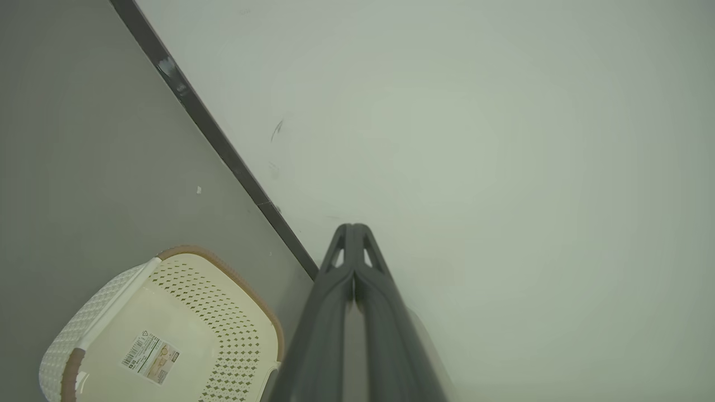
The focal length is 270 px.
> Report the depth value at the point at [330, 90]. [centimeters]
50.7 centimeters
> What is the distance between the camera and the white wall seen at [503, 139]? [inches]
19.6 inches
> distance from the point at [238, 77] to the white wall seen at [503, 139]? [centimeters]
51.4 centimeters
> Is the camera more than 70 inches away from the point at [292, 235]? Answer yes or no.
No
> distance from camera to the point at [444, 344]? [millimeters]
942 millimeters
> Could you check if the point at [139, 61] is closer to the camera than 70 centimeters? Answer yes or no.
Yes
